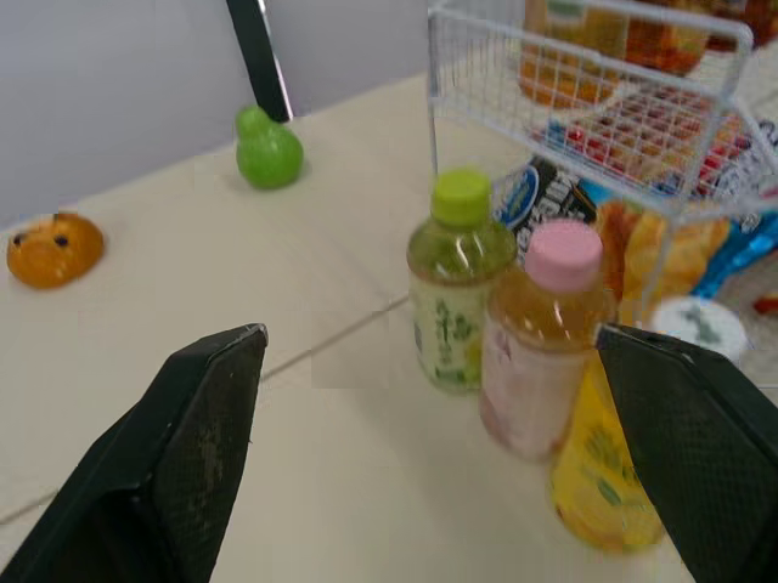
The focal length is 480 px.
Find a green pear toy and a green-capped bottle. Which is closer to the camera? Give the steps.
Green pear toy: pixel (269, 148), depth ≈ 50.8 cm
Green-capped bottle: pixel (460, 248), depth ≈ 25.1 cm
Comparison: 25.1 < 50.8
Answer: green-capped bottle
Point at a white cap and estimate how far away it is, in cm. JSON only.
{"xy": [695, 321], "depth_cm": 16.7}
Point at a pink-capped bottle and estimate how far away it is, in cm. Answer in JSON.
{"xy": [547, 306], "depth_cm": 21.2}
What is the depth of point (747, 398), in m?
0.066
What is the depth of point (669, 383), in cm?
7.6
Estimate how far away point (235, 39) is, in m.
0.681
